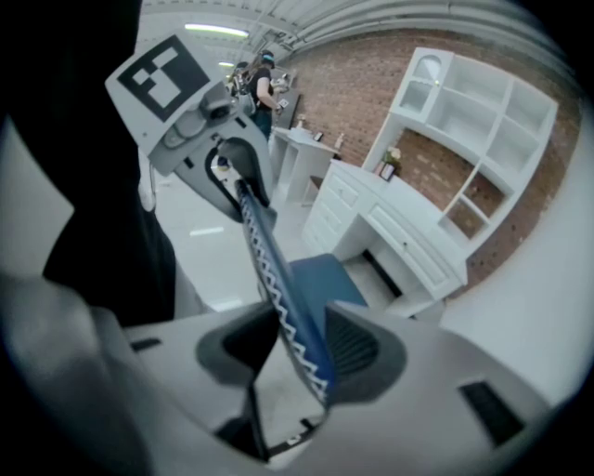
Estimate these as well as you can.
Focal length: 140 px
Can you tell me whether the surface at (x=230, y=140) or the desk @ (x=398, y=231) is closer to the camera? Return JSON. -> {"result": "surface at (x=230, y=140)"}
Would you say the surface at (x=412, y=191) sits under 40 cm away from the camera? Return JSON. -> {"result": false}
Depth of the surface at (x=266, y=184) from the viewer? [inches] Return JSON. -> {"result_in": 6.6}
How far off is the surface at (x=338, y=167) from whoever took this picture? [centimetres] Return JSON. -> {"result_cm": 86.1}
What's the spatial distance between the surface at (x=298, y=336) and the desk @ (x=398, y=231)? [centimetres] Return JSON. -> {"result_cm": 70.7}
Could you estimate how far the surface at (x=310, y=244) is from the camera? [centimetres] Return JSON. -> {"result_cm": 124.2}
